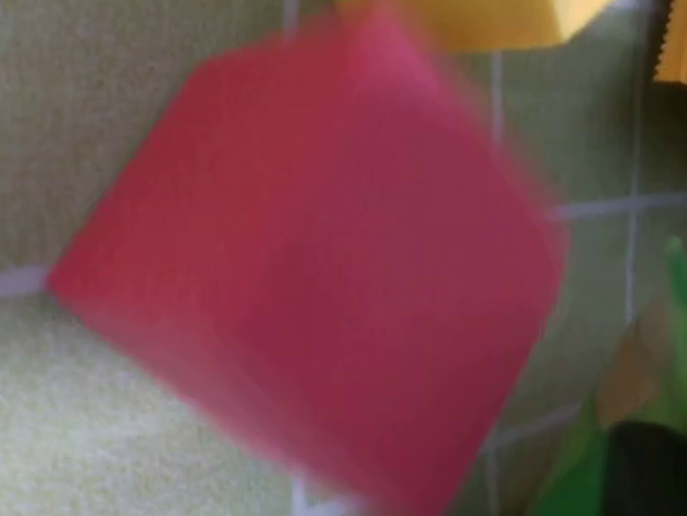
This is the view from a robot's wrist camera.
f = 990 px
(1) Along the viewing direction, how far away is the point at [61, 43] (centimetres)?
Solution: 11.6 centimetres
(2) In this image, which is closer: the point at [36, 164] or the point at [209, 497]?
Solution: The point at [36, 164]
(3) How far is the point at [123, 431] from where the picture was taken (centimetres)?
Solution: 12.6 centimetres
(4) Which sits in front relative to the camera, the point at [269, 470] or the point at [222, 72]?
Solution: The point at [222, 72]
